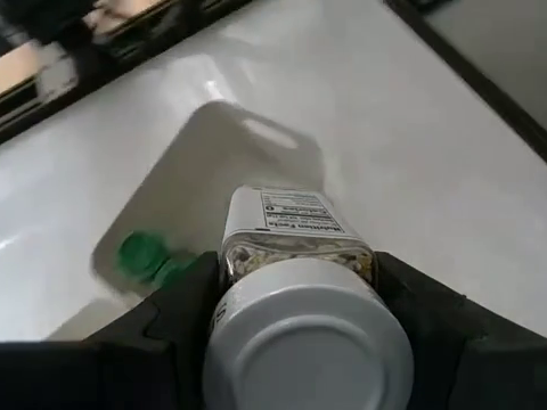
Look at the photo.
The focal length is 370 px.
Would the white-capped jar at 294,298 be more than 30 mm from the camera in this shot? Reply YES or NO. YES
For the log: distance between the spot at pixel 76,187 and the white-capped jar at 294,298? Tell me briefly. Approximately 450 mm.
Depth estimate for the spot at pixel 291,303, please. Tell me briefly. Estimated at 78 mm.
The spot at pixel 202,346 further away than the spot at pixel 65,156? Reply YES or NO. NO
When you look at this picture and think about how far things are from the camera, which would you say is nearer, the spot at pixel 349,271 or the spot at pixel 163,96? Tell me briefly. The spot at pixel 349,271.
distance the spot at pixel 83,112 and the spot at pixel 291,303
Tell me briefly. Looks like 520 mm.
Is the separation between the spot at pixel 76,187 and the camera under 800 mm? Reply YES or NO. YES
